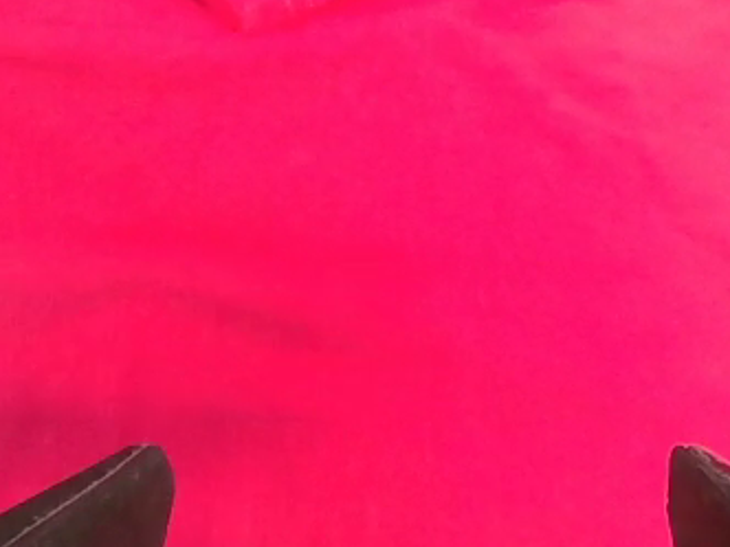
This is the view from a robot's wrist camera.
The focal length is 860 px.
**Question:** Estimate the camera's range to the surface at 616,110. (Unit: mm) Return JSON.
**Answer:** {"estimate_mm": 267}

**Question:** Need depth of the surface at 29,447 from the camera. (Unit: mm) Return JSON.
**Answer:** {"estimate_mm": 218}

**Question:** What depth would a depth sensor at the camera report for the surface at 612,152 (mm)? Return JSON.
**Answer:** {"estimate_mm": 265}

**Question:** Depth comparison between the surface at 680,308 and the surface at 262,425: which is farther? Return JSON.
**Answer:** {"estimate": "surface at 680,308"}

